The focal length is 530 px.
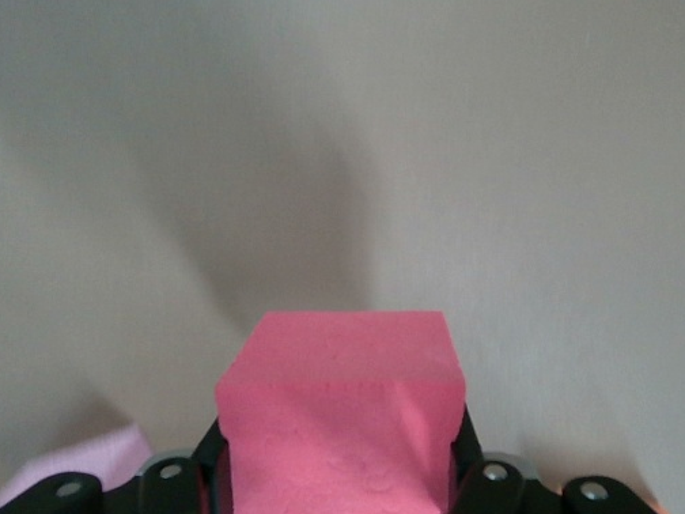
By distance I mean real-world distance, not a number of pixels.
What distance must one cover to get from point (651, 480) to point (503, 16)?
0.256 meters

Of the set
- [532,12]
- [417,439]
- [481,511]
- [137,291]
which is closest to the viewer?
[481,511]

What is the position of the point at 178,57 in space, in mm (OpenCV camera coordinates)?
(-71, -87, 232)

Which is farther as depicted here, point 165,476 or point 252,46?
point 252,46

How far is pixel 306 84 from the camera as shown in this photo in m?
0.234

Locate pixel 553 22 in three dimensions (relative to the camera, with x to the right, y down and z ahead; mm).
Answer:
(95, -105, 226)

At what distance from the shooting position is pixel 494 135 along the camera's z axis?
23.8 cm

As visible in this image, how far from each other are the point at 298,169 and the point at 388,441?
5.66 inches

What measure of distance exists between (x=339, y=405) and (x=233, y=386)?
26 millimetres

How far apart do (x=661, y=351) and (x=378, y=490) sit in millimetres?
202

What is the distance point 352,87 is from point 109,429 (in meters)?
0.206

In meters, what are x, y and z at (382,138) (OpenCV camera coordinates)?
(0.018, -0.054, 0.239)

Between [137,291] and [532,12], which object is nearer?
[532,12]

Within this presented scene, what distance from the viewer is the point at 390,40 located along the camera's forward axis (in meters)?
0.229

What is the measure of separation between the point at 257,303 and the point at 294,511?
0.430ft

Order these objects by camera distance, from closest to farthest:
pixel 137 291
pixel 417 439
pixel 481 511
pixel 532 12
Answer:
1. pixel 481 511
2. pixel 417 439
3. pixel 532 12
4. pixel 137 291

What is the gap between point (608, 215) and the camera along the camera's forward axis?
0.808 ft

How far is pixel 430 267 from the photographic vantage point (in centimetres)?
25.3

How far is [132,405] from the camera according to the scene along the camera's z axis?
27.0 centimetres

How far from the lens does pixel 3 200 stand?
24.7 centimetres

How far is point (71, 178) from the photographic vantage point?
0.803ft

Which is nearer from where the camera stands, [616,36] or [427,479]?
[427,479]

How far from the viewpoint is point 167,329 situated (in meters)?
0.261
